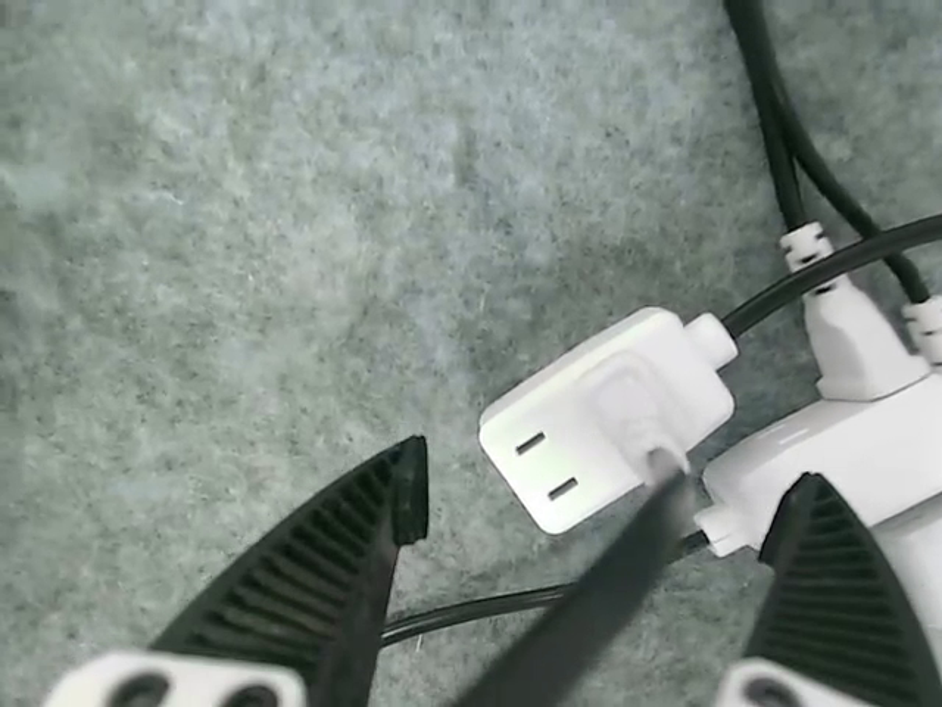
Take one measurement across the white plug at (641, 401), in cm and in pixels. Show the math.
True span ≈ 5.7 cm
Opposite edges: (506, 477), (735, 349)
Span in the image = √((735 - 506)² + (477 - 349)²) = 262 px
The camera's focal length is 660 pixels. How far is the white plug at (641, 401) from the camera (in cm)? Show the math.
Depth = focal length · true span / span in the image = 660 · 5.7 / 262 = 14.4 cm
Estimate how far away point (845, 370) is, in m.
0.142
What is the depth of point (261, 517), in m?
0.164
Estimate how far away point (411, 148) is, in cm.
15.2
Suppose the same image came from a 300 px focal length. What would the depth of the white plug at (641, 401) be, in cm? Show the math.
Depth = focal length · true span / span in the image = 300 · 5.7 / 262 = 6.5 cm
